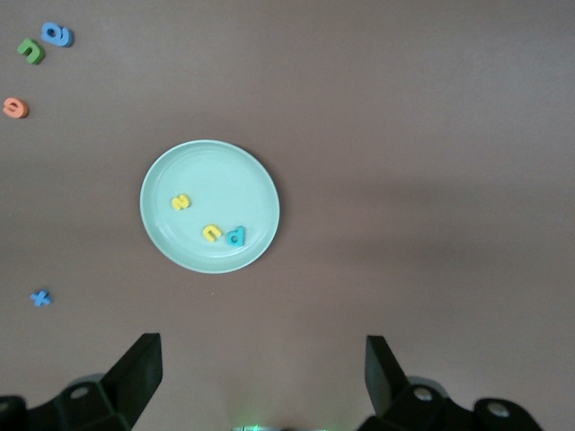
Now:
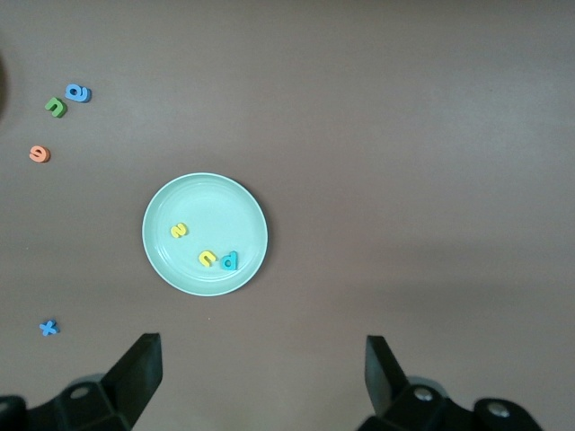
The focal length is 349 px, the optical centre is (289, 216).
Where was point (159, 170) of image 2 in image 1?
[157, 133]
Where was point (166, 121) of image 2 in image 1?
[165, 75]
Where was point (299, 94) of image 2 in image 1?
[323, 50]
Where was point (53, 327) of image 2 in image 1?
[46, 297]
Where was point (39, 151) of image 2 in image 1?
[14, 104]
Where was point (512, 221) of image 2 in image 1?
[543, 204]
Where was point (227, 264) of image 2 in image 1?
[234, 240]
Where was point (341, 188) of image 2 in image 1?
[363, 161]
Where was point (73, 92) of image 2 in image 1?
[51, 33]
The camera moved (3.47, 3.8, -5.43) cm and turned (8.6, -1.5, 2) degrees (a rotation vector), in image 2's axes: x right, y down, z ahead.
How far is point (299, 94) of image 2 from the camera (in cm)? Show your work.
Same point in image 1: (323, 50)
Lens distortion: small
Without the rotation = (323, 50) rotated by (-8.6, 1.5, -2) degrees = (325, 109)
Parallax in x = 325 − 299 = 26 px
Pixels from centre = 325 − 289 = 36 px
Depth = (focal length × move right − pixels from centre × move ahead) / parallax = (349 × 3.47 − 36 × (-5.43)) / 26 = (1211.03 − (-195.48)) / 26 = 1406.51 / 26 = 54.1 cm
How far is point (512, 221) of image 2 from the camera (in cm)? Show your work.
Same point in image 1: (543, 204)
Lens distortion: small
Without the rotation = (543, 204) rotated by (-8.6, 1.5, -2) degrees = (559, 248)
Parallax in x = 559 − 512 = 47 px
Pixels from centre = 559 − 289 = 270 px
Depth = (focal length × move right − pixels from centre × move ahead) / parallax = (349 × 3.47 − 270 × (-5.43)) / 47 = (1211.03 − (-1466.1)) / 47 = 2677.13 / 47 = 57.0 cm
